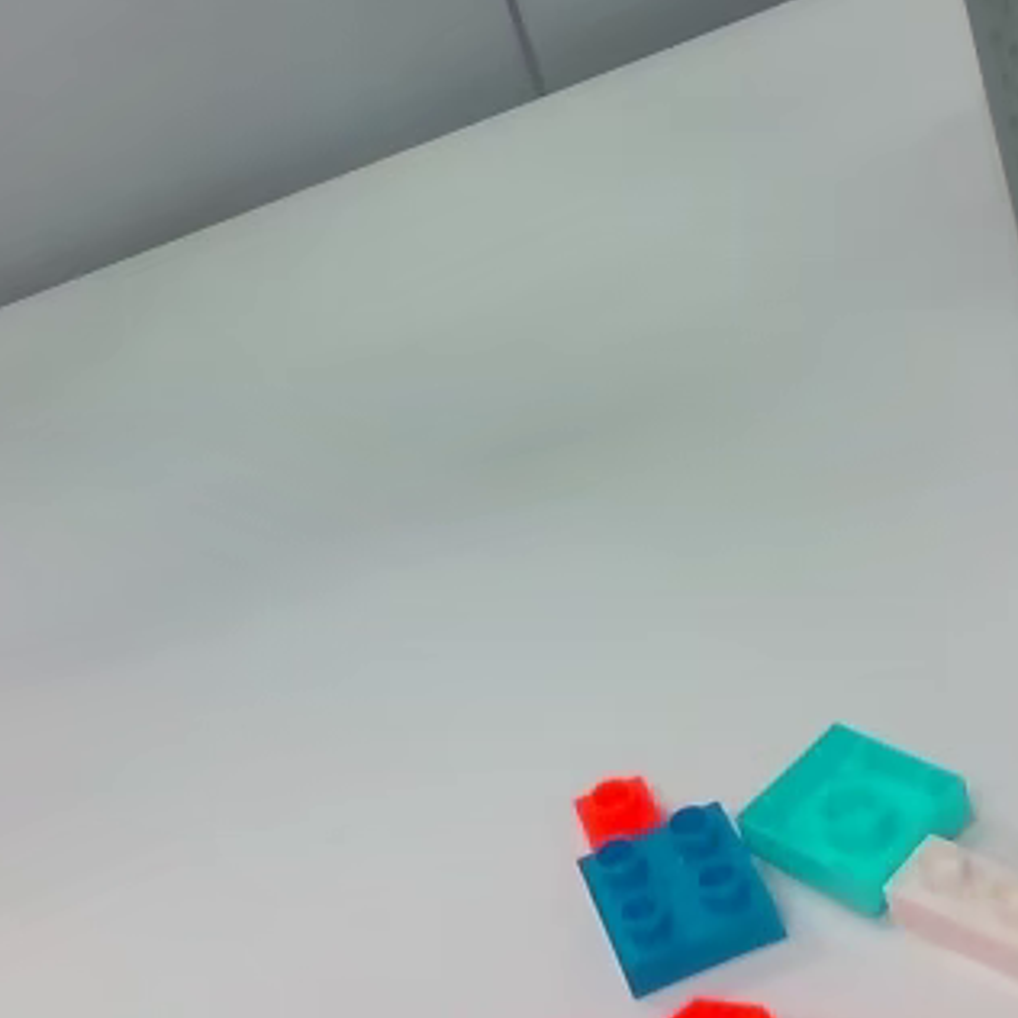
Hey, the place where the blue block @ <681, 893> is: how would the green block @ <845, 816> have to move to get there, in the camera's left/right, up/down and forward/back? Left 32 millimeters, down 14 millimeters and back 4 millimeters
Estimate the width of the blue block @ <681, 893>: is it above 70 millimeters? (Y/N) N
Is the green block @ <845, 816> too wide to be grasped by fingers that can open only to 50 millimeters? (Y/N) N
